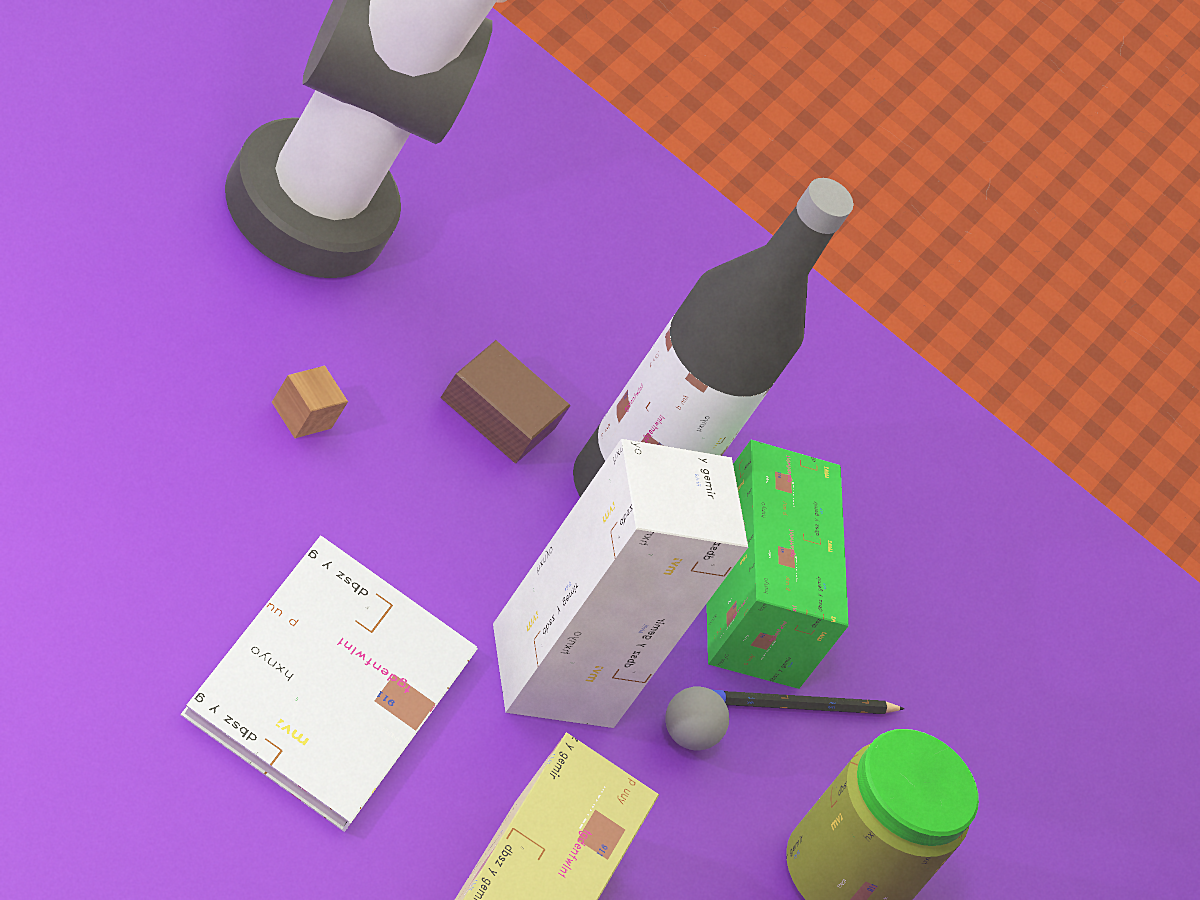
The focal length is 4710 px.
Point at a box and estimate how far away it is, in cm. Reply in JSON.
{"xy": [619, 583], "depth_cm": 280.1}
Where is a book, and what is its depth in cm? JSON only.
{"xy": [330, 683], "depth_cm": 283.7}
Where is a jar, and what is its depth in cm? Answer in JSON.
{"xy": [884, 821], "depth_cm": 283.3}
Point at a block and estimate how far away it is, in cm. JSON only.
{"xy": [505, 401], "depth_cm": 301.7}
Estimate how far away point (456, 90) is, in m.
2.937
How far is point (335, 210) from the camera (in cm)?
303.5
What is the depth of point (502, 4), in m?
4.489
